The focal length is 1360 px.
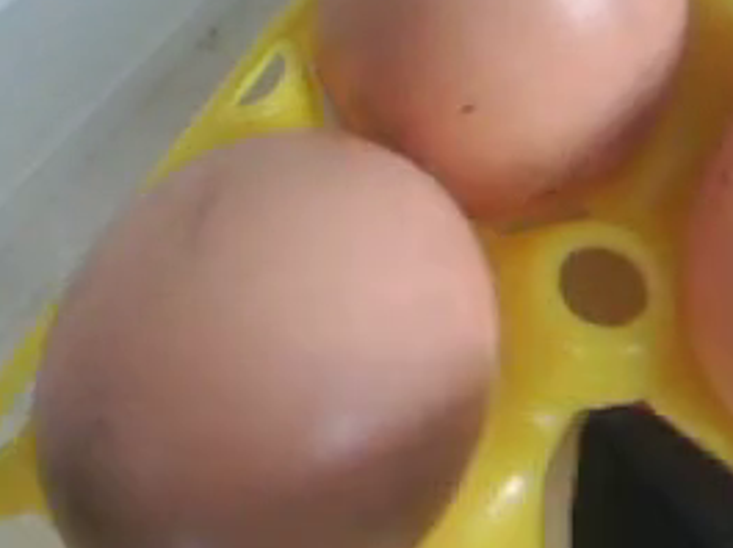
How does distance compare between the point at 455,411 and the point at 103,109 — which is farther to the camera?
the point at 103,109

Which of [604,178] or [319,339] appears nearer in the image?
[319,339]

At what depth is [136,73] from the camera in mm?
199

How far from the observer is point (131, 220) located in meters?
0.131

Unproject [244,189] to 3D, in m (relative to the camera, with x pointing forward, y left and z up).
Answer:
(0.127, 0.011, 0.008)

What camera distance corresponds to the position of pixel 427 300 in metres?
0.127

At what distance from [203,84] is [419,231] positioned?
83 millimetres

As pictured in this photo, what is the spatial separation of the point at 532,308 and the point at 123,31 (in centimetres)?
7.4

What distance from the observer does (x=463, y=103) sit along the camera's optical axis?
0.487ft

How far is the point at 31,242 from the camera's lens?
0.191 meters

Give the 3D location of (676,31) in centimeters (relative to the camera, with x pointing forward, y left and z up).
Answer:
(15.5, -3.5, 2.7)

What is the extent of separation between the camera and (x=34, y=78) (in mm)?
184

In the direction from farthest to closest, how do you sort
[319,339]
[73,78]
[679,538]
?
[73,78], [319,339], [679,538]

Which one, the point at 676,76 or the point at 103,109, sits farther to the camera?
the point at 103,109

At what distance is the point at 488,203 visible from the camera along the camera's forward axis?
15.6 cm

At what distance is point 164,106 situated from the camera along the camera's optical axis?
0.662ft

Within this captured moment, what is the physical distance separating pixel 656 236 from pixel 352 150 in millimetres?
39

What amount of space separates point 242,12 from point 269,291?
0.094 metres

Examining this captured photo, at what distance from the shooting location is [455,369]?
128 millimetres

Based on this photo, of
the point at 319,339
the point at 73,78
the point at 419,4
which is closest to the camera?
the point at 319,339

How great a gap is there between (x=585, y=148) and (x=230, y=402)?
5.5cm

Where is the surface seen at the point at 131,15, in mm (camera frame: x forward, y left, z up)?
(182, 32, 35)

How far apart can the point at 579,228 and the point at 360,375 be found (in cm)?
4.0
